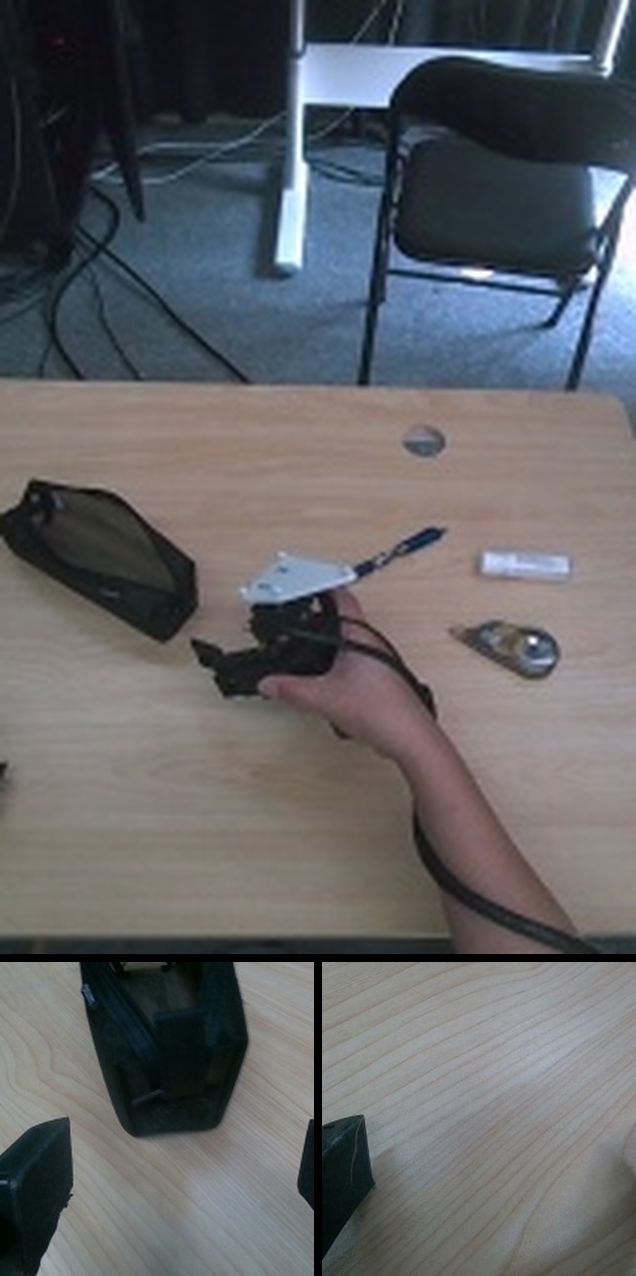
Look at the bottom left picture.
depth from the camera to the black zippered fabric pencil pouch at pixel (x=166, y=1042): 5 in
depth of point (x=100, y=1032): 6 in
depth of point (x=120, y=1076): 6 in
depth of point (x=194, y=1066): 6 in
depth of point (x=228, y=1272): 5 in
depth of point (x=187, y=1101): 6 in
